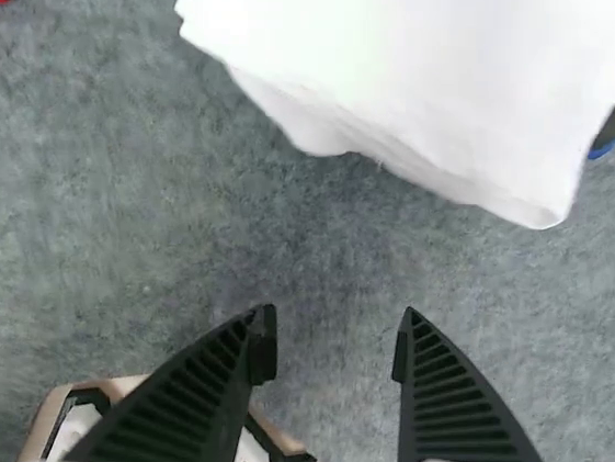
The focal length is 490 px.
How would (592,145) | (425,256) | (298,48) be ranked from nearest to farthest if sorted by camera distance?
(298,48) → (592,145) → (425,256)

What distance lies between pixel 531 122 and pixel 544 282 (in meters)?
0.12

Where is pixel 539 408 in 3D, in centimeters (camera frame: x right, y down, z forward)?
(12.4, 9.5, 26.2)

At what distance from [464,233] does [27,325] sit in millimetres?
206

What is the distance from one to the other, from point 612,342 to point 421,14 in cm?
20.6

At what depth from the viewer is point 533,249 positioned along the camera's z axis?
0.24 m

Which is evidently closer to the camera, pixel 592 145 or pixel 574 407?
pixel 592 145

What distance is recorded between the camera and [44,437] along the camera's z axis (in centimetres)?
23.5

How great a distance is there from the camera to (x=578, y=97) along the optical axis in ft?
0.52

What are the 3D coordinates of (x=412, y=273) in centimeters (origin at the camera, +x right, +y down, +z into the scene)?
(5.1, 2.1, 24.0)

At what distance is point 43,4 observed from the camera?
20.2cm

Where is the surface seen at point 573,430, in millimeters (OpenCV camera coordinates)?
(145, 109, 267)

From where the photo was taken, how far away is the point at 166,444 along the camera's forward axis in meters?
0.09

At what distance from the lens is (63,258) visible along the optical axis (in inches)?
8.65

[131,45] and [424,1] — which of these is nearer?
[424,1]

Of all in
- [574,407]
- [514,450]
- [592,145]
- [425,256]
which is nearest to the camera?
[514,450]

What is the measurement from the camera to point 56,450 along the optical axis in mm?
220

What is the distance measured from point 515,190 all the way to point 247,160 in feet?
0.38

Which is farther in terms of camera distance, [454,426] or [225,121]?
[225,121]

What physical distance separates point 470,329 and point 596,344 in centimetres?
7.1

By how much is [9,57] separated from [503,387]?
0.907ft

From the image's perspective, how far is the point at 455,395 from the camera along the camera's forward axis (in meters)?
0.09

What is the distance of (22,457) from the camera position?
0.23m
